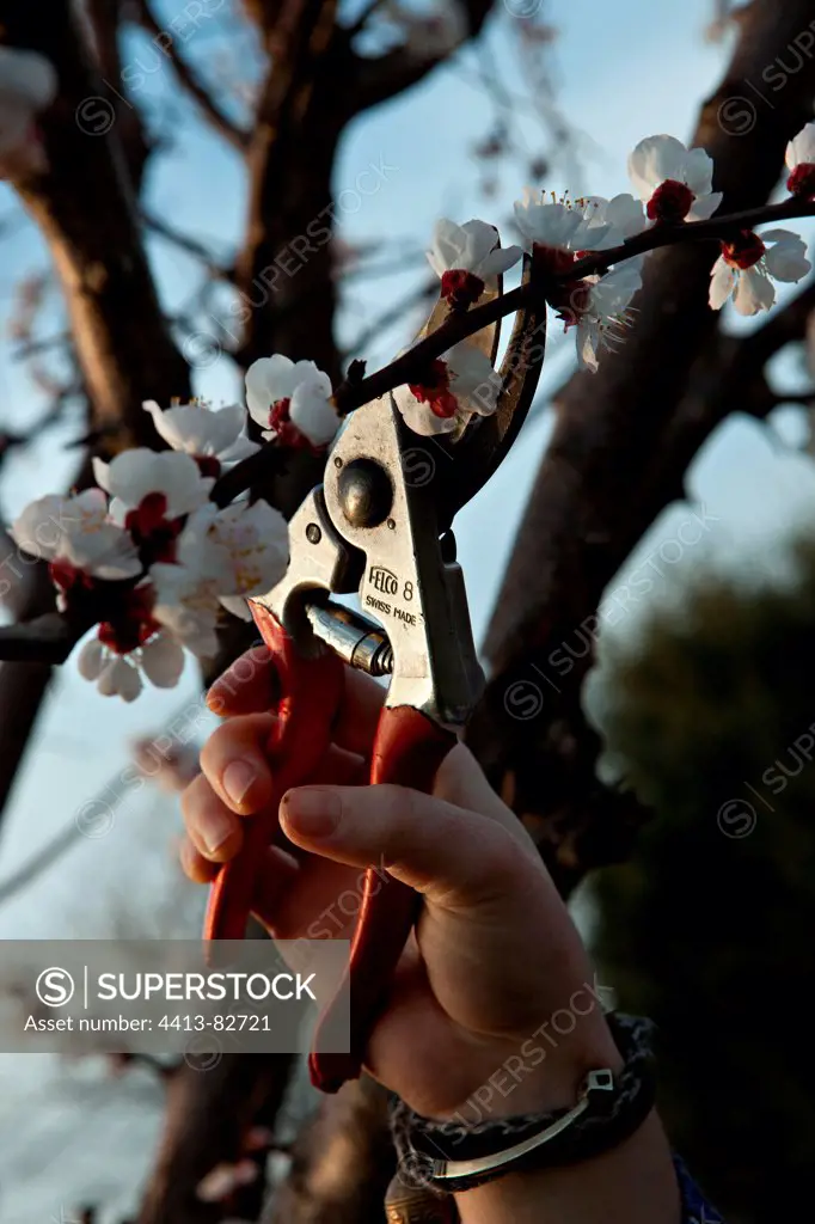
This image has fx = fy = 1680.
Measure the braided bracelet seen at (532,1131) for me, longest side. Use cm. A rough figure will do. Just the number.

7

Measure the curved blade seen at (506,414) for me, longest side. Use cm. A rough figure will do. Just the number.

7

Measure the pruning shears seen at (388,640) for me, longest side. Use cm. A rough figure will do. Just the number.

20

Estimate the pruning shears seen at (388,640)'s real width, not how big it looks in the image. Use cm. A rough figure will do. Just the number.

6

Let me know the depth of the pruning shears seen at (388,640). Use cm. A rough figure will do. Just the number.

41

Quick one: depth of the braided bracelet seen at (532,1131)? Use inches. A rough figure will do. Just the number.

17

